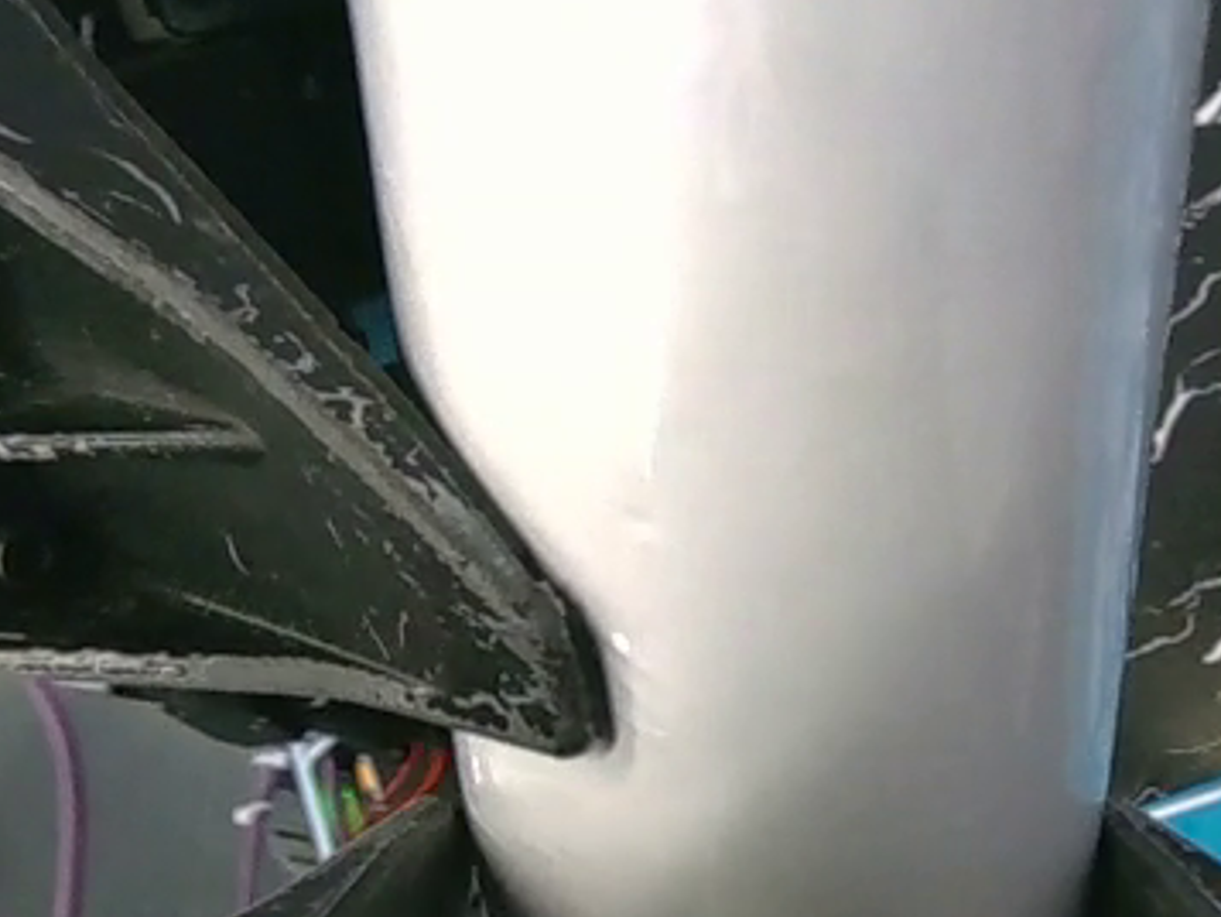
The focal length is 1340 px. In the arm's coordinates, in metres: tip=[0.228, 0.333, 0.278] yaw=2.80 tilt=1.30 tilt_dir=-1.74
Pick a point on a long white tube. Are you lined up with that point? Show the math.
Long white tube: pixel (784, 135)
Going straight down, the gripper lands at: (777, 835)
Offset right in the image: about 0.044 m
Offset up in the image: about 0.023 m
Image right, in the arm's axes = (cos(yaw), sin(yaw)) = (cos(2.80), sin(2.80)) = (-0.942, 0.335)
Image up, in the arm's axes = (-sin(yaw), cos(yaw)) = (-0.335, -0.942)
Move = offset right * image right + offset up * image up = 0.044 * (-0.942, 0.335) + 0.023 * (-0.335, -0.942) = (-0.049, -0.007) m
Goal = tip + move = (0.228, 0.333) + (-0.049, -0.007) = (0.179, 0.326) m
Distance to move = sqrt((-0.049)^2 + (-0.007)^2) = 0.049 m
Lined up (within 0.02 m)? 0.049 >= 0.02, so no
